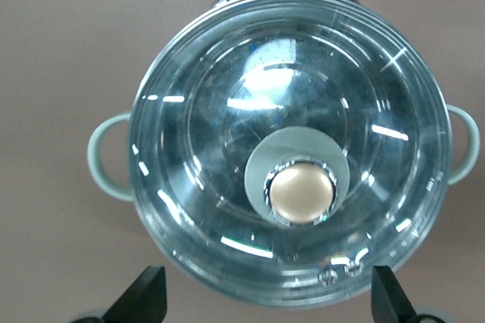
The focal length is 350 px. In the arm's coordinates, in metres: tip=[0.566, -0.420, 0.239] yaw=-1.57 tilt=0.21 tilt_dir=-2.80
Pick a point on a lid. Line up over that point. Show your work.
Lid: at (290, 128)
Going straight down, the gripper lands at: (268, 215)
Offset right in the picture ≈ 0.016 m
Offset up in the picture ≈ 0.049 m
Picture right, in the arm's axes = (cos(yaw), sin(yaw)) = (cos(-1.57), sin(-1.57)) = (0.001, -1.000)
Picture up, in the arm's axes = (-sin(yaw), cos(yaw)) = (1.000, 0.001)
Move = offset right × picture right + offset up × picture up = 0.016 × (0.001, -1.000) + 0.049 × (1.000, 0.001) = (0.049, -0.016) m
New position = tip + move = (0.566, -0.420) + (0.049, -0.016) = (0.615, -0.436) m
Distance to move = √(0.049² + (-0.016)²) = 0.052 m
Lined up before the move (within 0.02 m)? 0.052 ≥ 0.02, so no
